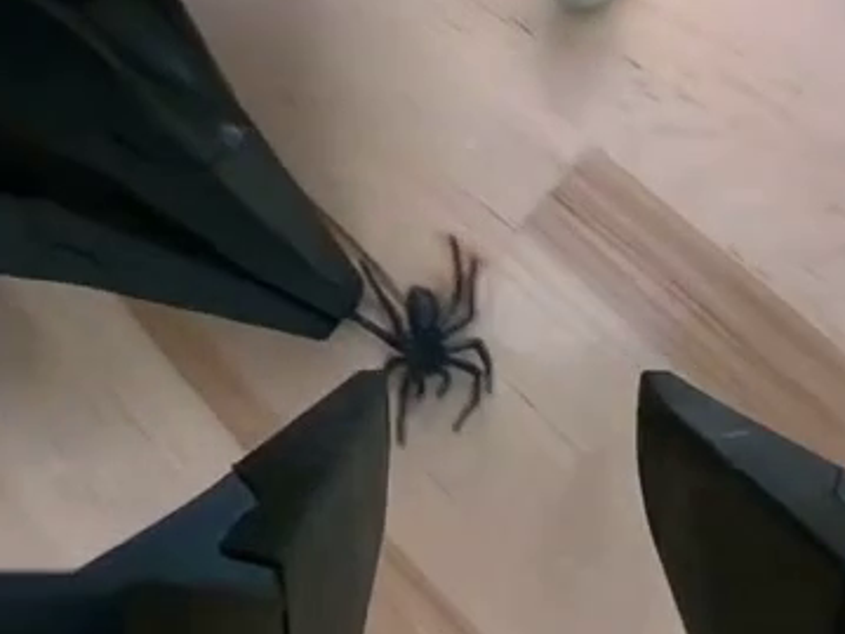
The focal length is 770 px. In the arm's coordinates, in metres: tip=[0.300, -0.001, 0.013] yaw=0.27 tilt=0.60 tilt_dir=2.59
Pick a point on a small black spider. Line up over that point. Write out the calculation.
Small black spider: pixel (431, 347)
Going straight down, the gripper lands at: (568, 402)
Offset right in the picture ≈ -0.025 m
Offset up in the picture ≈ 0.009 m
Picture right, in the arm's axes = (cos(yaw), sin(yaw)) = (cos(0.27), sin(0.27)) = (0.964, 0.267)
Picture up, in the arm's axes = (-sin(yaw), cos(yaw)) = (-0.267, 0.964)
Move = offset right * picture right + offset up * picture up = -0.025 * (0.964, 0.267) + 0.009 * (-0.267, 0.964) = (-0.027, 0.002) m
Target = tip + move = (0.300, -0.001) + (-0.027, 0.002) = (0.273, 0.001) m
Distance to move = sqrt((-0.027)^2 + 0.002^2) = 0.027 m
Lined up already (within 0.02 m)? 0.027 >= 0.02, so no
